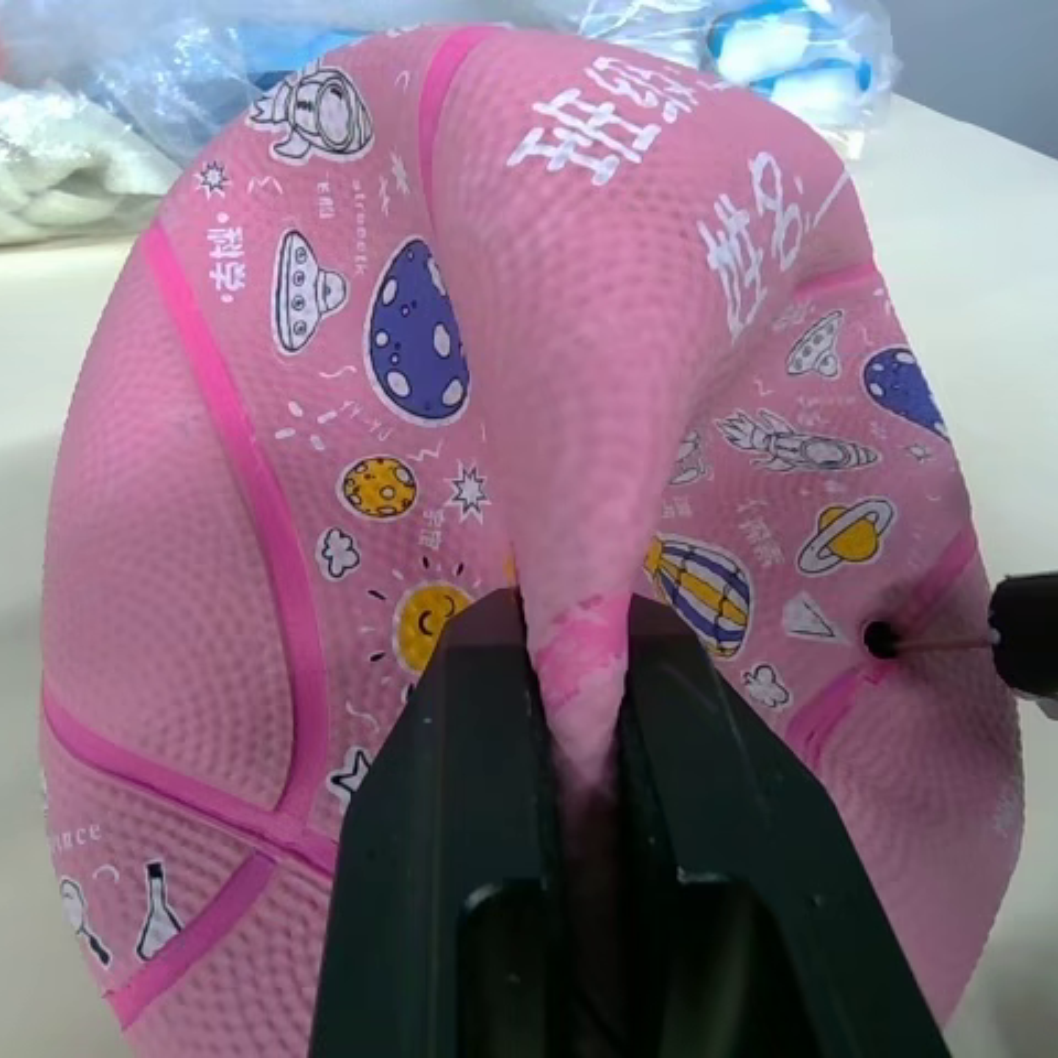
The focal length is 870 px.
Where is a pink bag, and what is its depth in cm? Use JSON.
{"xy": [666, 397], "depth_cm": 7.9}
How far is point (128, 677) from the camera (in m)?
0.12
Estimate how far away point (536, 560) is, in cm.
7.6
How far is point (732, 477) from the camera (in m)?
0.14
